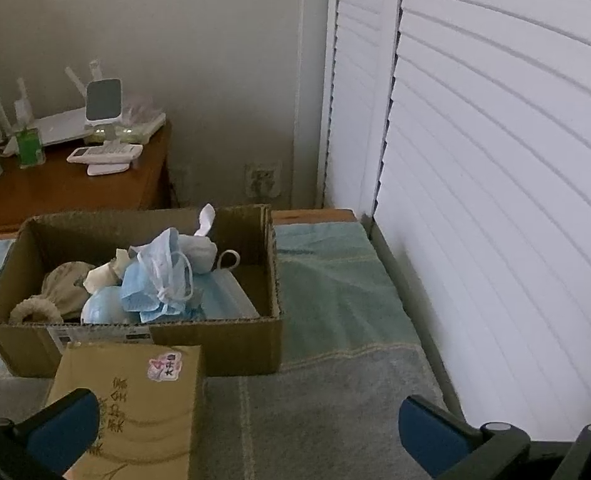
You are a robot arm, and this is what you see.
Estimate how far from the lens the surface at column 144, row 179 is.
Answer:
73.3 centimetres.
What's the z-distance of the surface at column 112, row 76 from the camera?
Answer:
89.4 centimetres.
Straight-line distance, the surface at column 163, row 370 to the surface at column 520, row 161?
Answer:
25.5 centimetres.
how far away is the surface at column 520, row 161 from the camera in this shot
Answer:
26.3 centimetres.
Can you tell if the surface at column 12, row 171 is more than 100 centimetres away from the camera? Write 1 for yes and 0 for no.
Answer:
0
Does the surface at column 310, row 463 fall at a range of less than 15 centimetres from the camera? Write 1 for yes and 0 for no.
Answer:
0
